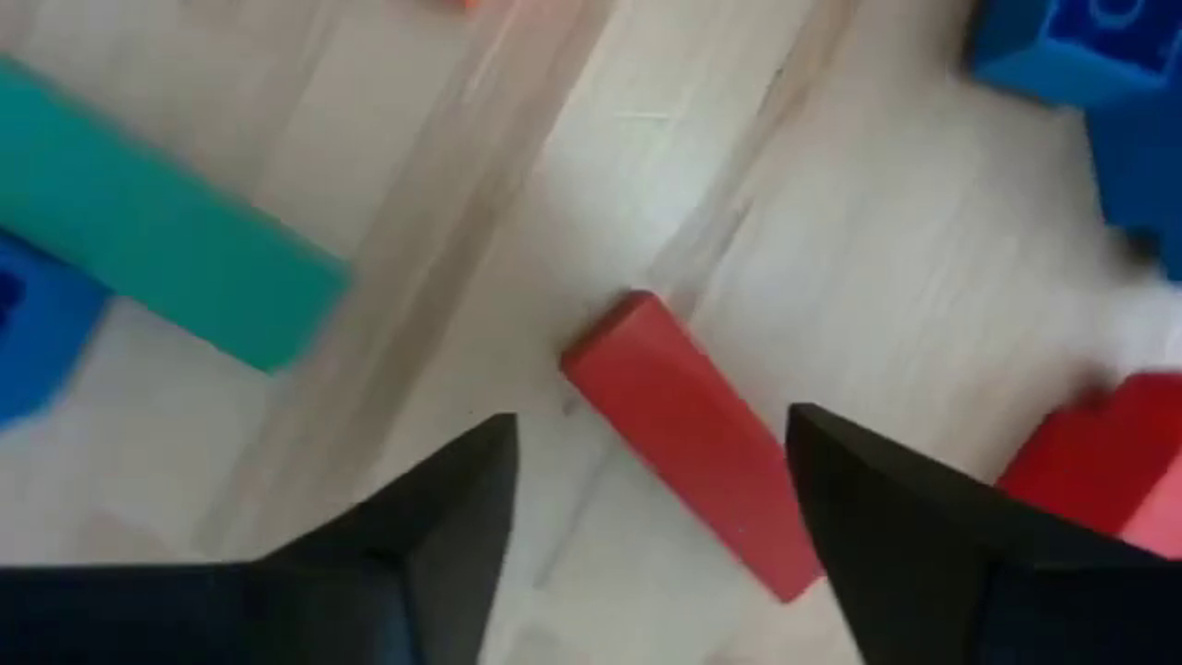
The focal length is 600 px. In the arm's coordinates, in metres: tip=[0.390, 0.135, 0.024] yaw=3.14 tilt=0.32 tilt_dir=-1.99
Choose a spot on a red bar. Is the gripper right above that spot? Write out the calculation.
Red bar: pixel (693, 444)
Spot straight below the gripper: (633, 417)
Error right in the image ≈ 0.013 m
Error up in the image ≈ -0.006 m
Image right, in the arm's axes = (cos(yaw), sin(yaw)) = (cos(3.14), sin(3.14)) = (-1.000, 0.002)
Image up, in the arm's axes = (-sin(yaw), cos(yaw)) = (-0.002, -1.000)
Move = error right · image right + error up · image up = 0.013 · (-1.000, 0.002) + (-0.006) · (-0.002, -1.000) = (-0.013, 0.006) m
Target = tip + move = (0.390, 0.135) + (-0.013, 0.006) = (0.377, 0.141) m
Length of the move = √((-0.013)² + 0.006²) = 0.014 m
Lined up (within 0.02 m)? 0.014 < 0.02, so yes
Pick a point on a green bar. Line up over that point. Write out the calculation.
Green bar: pixel (157, 222)
Spot straight below the gripper: (633, 417)
Error right in the image ≈ -0.086 m
Error up in the image ≈ 0.038 m
Image right, in the arm's axes = (cos(yaw), sin(yaw)) = (cos(3.14), sin(3.14)) = (-1.000, 0.002)
Image up, in the arm's axes = (-sin(yaw), cos(yaw)) = (-0.002, -1.000)
Move = error right · image right + error up · image up = -0.086 · (-1.000, 0.002) + 0.038 · (-0.002, -1.000) = (0.086, -0.038) m
Target = tip + move = (0.390, 0.135) + (0.086, -0.038) = (0.476, 0.097) m
Length of the move = √(0.086² + (-0.038)²) = 0.094 m
Lined up before moving (within 0.02 m)? 0.094 ≥ 0.02, so no
